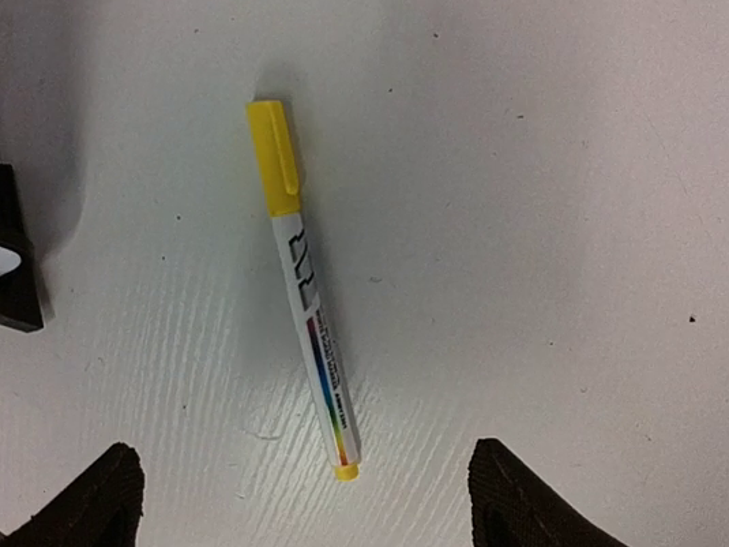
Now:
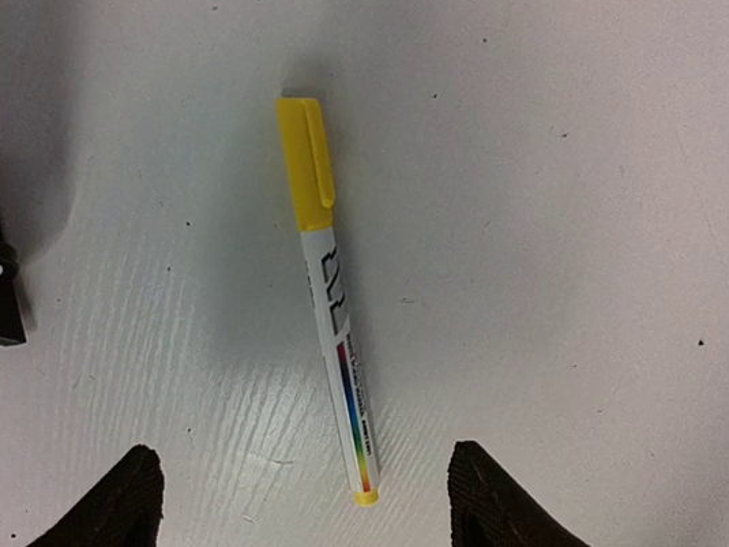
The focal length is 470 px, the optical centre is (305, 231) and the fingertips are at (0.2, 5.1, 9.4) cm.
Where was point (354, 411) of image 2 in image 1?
[327, 384]
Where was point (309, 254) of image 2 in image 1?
[279, 237]
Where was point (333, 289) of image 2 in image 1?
[301, 268]
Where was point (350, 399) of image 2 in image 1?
[323, 372]
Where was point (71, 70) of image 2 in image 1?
[80, 91]
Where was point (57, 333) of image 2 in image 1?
[71, 320]
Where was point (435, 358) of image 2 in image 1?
[406, 335]
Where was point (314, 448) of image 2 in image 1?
[295, 423]
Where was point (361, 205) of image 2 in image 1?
[330, 194]
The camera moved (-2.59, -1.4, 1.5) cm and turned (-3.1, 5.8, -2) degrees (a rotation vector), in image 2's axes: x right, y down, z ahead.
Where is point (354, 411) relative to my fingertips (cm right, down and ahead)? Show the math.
Same point in image 1: (327, 384)
Lens distortion: small
With the camera's turn undone = (327, 384) rotated by (3.1, -5.8, 2) degrees = (275, 356)
Disparity in x = 275 - 354 = -79 px
Pixels from centre = 275 - 305 = -30 px
Depth = (focal length * move right - pixels from centre * move ahead) / disparity = (470 * (-2.59) - (-30) * 1.5) / (-79) = (-1217.3 - (-45)) / (-79) = -1172.3 / (-79) = 14.8 cm
Right of the camera ~ 1.6 cm
Down from the camera ~ 6.0 cm
Offset = (right, down, depth) - fingertips = (1.6, 6.0, 14.8) - (0.2, 5.1, 9.4) = (1.4, 0.9, 5.4) cm
Would closing now pinch that exact spot? no
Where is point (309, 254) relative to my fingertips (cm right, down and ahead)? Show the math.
Same point in image 1: (279, 237)
Lens distortion: small
With the camera's turn undone = (279, 237) rotated by (3.1, -5.8, 2) degrees = (231, 210)
Disparity in x = 231 - 309 = -78 px
Pixels from centre = 231 - 305 = -74 px
Depth = (focal length * move right - pixels from centre * move ahead) / disparity = (470 * (-2.59) - (-74) * 1.5) / (-78) = (-1217.3 - (-111)) / (-78) = -1106.3 / (-78) = 14.2 cm
Right of the camera = (x - centre x) * depth / focal length = (309 - 305) * 14.2 / 470 = 0.1 cm
Down from the camera = (y - centre y) * depth / focal length = (254 - 231) * 14.2 / 470 = 0.7 cm
Offset = (right, down, depth) - fingertips = (0.1, 0.7, 14.2) - (0.2, 5.1, 9.4) = (-0.1, -4.4, 4.8) cm
Would closing now pinch that exact spot? no
